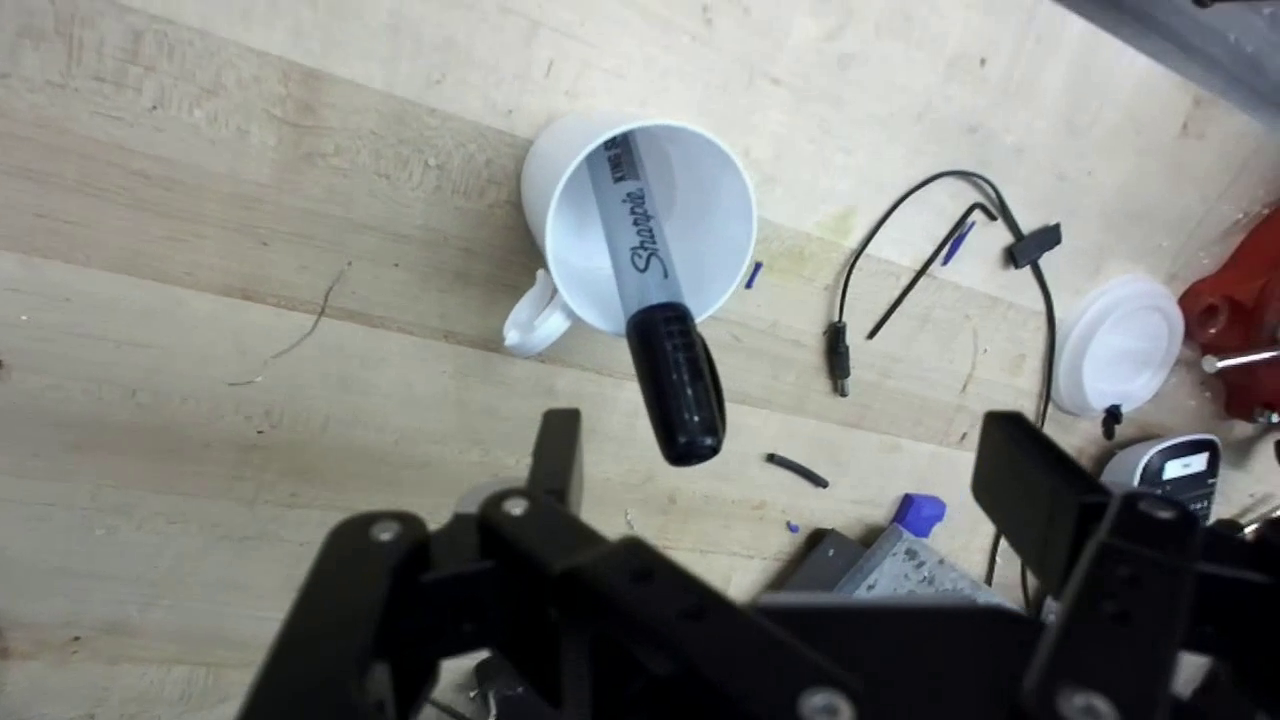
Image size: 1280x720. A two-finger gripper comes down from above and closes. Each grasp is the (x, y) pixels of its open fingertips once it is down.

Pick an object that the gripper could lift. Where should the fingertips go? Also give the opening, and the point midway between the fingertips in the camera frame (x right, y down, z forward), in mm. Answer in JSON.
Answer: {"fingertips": [[513, 247], [766, 205]], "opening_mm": 89, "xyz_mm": [0, -46, 247]}

